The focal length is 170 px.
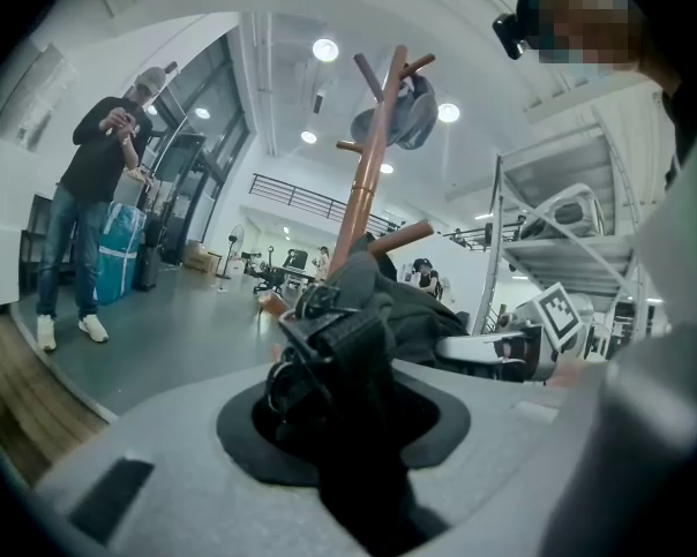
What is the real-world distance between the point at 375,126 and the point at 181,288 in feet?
10.302

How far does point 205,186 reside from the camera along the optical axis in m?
3.343

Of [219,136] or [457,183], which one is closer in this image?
[219,136]

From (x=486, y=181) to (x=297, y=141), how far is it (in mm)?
6435

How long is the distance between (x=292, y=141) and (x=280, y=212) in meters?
2.587

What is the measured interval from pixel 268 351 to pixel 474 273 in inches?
200.30

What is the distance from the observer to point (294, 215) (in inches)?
227.28

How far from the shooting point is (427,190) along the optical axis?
5892 mm

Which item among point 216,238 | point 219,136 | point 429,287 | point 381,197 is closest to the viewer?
point 429,287

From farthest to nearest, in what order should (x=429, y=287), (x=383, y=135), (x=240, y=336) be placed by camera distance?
(x=429, y=287) > (x=240, y=336) > (x=383, y=135)

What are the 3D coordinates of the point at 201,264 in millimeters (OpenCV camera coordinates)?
(-3498, -313, 3397)

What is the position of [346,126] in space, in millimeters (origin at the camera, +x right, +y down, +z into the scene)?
(-20, -4419, 4076)

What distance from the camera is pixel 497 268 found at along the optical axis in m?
0.619

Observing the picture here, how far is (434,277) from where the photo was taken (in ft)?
8.100

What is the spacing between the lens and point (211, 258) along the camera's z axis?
351.9 centimetres

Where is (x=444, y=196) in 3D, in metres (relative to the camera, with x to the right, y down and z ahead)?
(3.697, -3.108, 5.831)

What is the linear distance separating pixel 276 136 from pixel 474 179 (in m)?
6.761

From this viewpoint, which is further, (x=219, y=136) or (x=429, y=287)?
(x=219, y=136)

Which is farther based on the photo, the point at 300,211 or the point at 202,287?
the point at 300,211

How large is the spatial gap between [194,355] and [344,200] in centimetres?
645.4

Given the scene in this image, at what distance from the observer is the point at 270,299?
6.09 inches

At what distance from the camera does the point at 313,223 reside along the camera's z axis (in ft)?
19.611

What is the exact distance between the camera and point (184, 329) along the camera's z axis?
1168 millimetres
